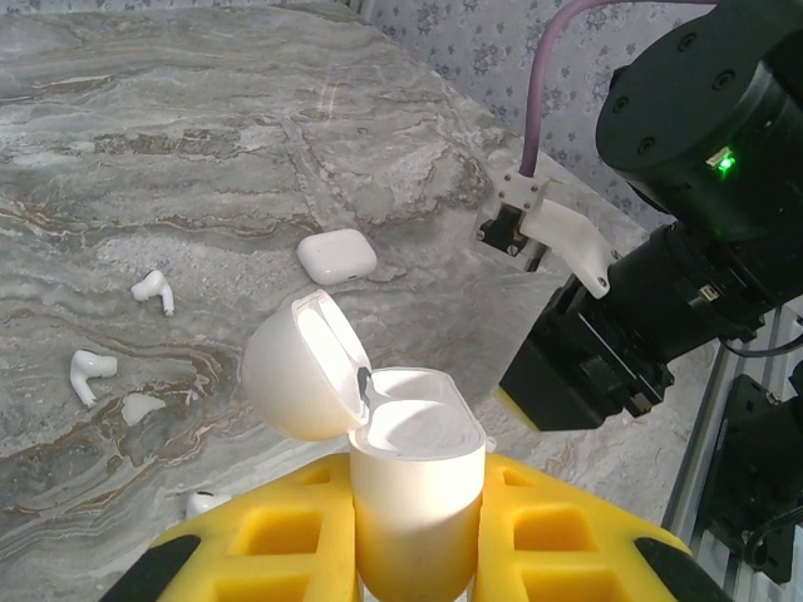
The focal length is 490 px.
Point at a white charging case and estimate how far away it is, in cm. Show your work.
Pixel: (339, 256)
Edge pixels: (303, 266), (371, 246)
Apparent span = sqrt((371 - 303)**2 + (266 - 246)**2) = 71 px
True span ~ 5.7 cm
Distance = focal length * true span / apparent span = 490 * 5.7 / 71 = 39.3 cm
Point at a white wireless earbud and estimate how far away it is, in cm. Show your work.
Pixel: (154, 285)
Edge pixels: (143, 279), (171, 314)
Apparent span = sqrt((171 - 143)**2 + (314 - 279)**2) = 45 px
True span ~ 2.9 cm
Distance = focal length * true span / apparent span = 490 * 2.9 / 45 = 31.6 cm
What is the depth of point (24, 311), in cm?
28.6
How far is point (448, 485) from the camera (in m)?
0.07
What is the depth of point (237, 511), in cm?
6.8
